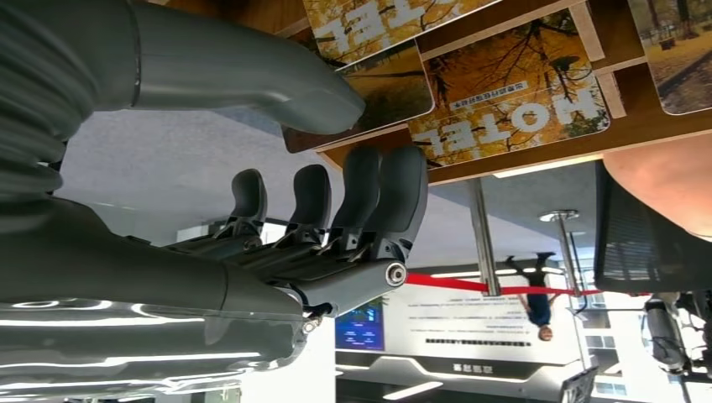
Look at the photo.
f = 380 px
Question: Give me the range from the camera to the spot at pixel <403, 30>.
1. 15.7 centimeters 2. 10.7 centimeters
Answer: 2. 10.7 centimeters

